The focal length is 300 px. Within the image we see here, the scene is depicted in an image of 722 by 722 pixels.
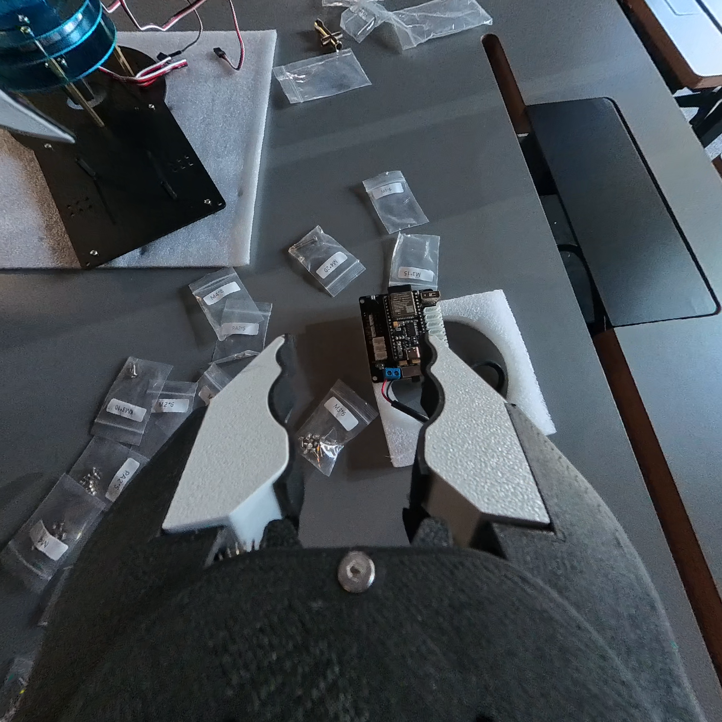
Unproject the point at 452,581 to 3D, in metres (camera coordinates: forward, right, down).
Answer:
(0.049, 0.015, 0.036)

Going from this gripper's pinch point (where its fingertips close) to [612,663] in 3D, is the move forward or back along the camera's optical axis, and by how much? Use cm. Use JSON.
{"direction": "back", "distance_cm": 11.2}

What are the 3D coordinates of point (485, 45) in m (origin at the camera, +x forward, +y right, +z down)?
(0.364, 0.150, -0.379)

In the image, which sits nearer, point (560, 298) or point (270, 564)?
point (270, 564)

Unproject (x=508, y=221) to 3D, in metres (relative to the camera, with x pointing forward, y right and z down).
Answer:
(0.280, 0.136, -0.129)

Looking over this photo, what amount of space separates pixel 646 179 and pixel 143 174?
477mm

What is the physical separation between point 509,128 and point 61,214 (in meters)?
0.435

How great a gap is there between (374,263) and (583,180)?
222mm

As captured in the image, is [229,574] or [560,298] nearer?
[229,574]

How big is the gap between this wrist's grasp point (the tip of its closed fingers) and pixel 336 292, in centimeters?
11.7

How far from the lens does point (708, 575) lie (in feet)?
0.655

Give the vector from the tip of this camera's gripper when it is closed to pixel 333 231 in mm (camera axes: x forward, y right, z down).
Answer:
(125, -24, -106)

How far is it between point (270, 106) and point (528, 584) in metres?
0.429

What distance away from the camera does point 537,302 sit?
0.256m

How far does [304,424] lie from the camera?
0.743 feet

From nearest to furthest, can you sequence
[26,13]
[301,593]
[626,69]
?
1. [301,593]
2. [26,13]
3. [626,69]

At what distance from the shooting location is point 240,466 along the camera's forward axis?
0.237ft

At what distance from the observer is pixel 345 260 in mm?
266

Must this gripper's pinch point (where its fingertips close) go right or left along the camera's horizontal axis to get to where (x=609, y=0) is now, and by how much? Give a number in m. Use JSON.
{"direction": "right", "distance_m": 0.305}

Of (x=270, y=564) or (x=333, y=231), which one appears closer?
(x=270, y=564)

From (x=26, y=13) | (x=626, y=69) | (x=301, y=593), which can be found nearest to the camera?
(x=301, y=593)

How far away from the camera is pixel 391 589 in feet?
0.157

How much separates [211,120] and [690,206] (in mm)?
473

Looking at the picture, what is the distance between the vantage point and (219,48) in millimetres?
337

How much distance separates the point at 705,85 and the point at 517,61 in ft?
3.565

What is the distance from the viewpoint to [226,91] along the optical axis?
1.058 feet

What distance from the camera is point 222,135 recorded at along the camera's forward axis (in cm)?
30.5
